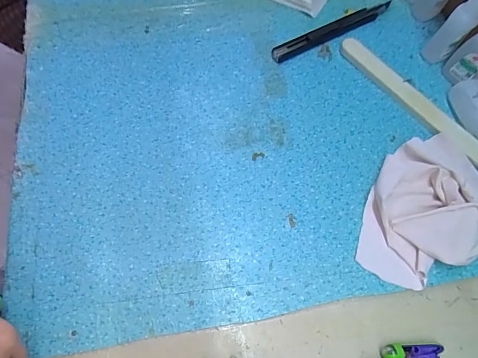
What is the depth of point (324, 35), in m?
0.347
